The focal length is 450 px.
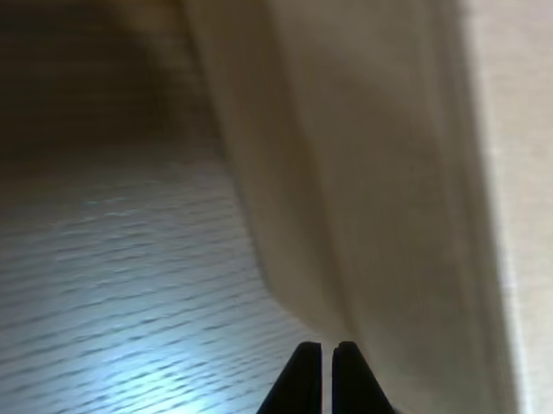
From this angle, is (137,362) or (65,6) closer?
(65,6)

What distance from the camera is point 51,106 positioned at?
0.411ft

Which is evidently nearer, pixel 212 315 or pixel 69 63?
pixel 69 63

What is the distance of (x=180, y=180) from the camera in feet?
0.471

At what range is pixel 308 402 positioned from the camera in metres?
0.069

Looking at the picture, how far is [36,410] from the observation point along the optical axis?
135 mm

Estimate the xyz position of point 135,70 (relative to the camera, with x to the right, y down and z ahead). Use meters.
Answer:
(-0.040, -0.039, 0.133)

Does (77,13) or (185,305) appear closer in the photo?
(77,13)

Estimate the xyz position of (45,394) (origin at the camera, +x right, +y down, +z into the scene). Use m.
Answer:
(-0.066, 0.054, 0.136)

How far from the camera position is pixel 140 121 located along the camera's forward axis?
136 mm

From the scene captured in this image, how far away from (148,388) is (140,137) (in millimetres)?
81

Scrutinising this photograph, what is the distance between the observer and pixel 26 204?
0.415ft

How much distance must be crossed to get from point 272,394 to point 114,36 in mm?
107

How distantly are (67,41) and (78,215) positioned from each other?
4.7 centimetres

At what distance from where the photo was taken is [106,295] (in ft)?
0.456

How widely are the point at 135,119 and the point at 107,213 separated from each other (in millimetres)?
28

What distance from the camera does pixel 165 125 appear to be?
0.456 feet

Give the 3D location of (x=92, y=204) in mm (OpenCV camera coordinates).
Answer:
(-52, -1, 134)

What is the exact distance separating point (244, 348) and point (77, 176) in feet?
0.266

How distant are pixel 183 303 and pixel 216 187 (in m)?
0.040

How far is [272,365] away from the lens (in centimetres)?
16.9
